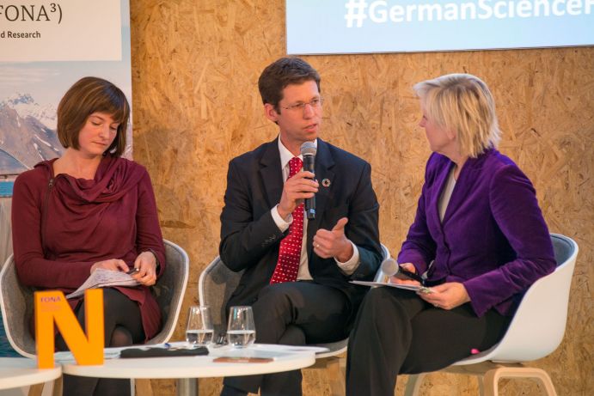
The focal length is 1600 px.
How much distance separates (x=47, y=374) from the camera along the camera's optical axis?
12.4ft

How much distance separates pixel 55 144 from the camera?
8039 millimetres

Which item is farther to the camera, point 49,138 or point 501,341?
point 49,138

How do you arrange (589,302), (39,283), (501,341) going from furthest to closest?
(589,302) → (39,283) → (501,341)

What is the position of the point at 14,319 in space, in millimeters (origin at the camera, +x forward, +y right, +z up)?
(6203, -1094, -472)

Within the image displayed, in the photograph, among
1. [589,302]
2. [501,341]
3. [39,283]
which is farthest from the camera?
[589,302]

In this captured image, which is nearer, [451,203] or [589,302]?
[451,203]

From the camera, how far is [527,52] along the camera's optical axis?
25.2ft

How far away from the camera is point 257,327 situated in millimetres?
5590

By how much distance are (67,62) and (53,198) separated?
1.48 m

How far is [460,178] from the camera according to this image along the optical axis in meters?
5.75

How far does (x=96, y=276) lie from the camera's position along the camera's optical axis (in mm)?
6090

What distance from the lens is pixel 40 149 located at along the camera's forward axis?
316 inches

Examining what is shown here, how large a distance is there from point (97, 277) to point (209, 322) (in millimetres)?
1424

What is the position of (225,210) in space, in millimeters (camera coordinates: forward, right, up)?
(6578, -293, -49)

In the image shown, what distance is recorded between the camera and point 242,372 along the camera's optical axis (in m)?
3.79

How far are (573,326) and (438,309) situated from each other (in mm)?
2441

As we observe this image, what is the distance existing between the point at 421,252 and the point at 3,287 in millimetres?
1626

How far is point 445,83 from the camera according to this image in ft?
19.1

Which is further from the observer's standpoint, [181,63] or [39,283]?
[181,63]

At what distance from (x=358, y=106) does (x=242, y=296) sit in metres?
1.85

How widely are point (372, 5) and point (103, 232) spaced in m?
1.95

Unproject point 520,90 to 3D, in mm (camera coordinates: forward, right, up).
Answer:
(7703, 1074, 516)
